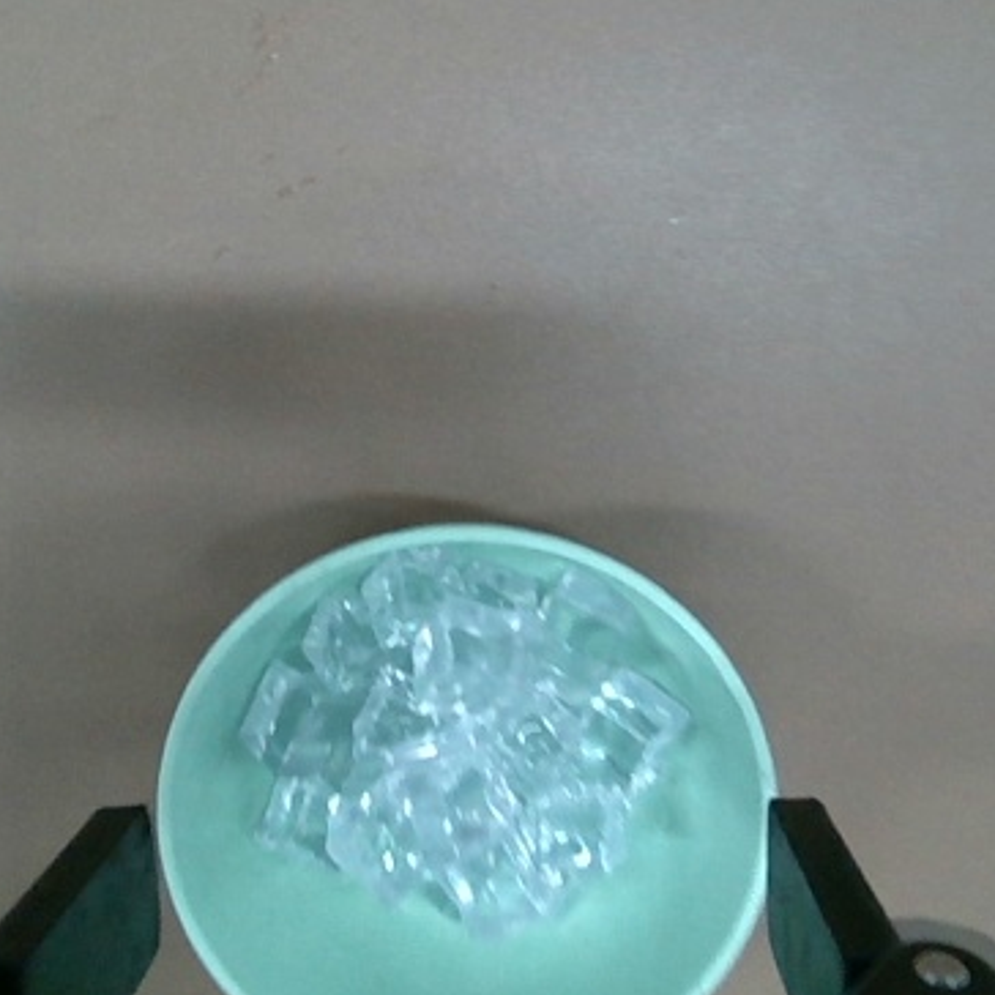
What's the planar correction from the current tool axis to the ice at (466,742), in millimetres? 4 millimetres left, then 23 millimetres down
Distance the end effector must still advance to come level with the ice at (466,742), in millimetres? 88 millimetres
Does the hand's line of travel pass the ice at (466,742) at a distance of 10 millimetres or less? No
